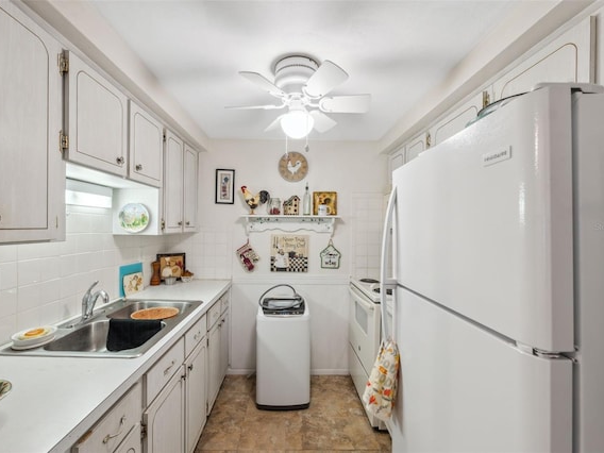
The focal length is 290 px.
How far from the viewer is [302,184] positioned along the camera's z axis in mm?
2971

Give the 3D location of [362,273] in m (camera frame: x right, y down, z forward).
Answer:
(0.60, 0.48, 2.98)

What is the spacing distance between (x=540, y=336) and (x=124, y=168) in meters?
1.81

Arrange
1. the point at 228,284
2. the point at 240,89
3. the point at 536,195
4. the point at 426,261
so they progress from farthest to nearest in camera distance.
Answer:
the point at 228,284
the point at 240,89
the point at 426,261
the point at 536,195

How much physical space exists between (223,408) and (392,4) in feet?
9.07

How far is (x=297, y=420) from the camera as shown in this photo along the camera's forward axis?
86.5 inches

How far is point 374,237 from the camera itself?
2994mm

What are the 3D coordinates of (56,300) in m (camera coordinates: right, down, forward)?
(-1.29, 0.39, 1.49)

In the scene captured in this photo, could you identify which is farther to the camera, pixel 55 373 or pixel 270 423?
pixel 270 423

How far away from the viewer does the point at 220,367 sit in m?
2.51

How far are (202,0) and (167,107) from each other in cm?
93

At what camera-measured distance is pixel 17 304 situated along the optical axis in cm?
127

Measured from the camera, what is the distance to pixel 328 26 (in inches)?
51.3

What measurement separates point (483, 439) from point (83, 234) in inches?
81.5

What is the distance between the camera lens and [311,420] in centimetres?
220

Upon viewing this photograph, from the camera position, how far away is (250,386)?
8.71ft

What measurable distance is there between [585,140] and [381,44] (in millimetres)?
1135

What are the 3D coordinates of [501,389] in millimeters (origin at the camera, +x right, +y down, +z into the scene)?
(439, 360, 660)

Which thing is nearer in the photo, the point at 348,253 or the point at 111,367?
the point at 111,367

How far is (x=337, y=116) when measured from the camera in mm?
2359

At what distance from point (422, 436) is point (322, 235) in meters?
2.08

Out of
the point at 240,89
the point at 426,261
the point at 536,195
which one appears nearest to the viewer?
the point at 536,195

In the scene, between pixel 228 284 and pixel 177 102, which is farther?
pixel 228 284
